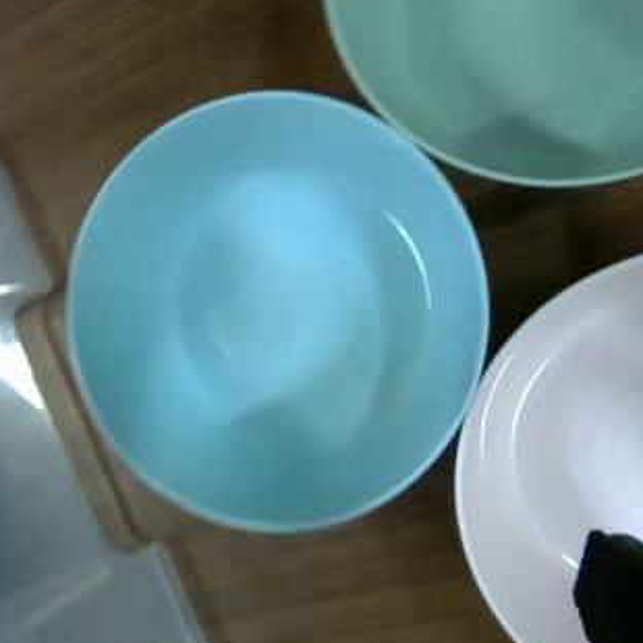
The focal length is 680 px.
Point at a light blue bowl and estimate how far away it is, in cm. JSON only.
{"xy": [276, 285], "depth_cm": 23.0}
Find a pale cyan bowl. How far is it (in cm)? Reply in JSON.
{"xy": [563, 61], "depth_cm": 20.3}
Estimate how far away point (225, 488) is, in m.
0.200
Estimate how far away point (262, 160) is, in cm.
21.6
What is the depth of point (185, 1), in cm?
23.8
